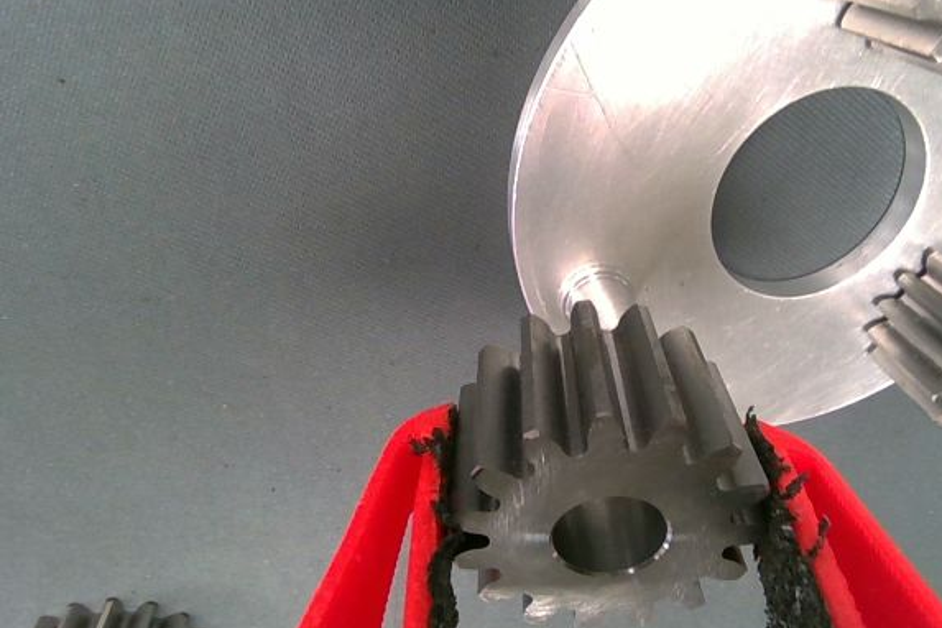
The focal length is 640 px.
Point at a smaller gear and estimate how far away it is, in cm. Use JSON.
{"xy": [602, 479], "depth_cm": 7.7}
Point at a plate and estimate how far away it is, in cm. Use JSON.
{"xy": [658, 124], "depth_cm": 13.0}
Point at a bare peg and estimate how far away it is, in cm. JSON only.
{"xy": [595, 285], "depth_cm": 14.4}
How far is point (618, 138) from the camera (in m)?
0.13
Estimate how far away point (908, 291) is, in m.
0.16
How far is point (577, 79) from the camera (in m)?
0.12
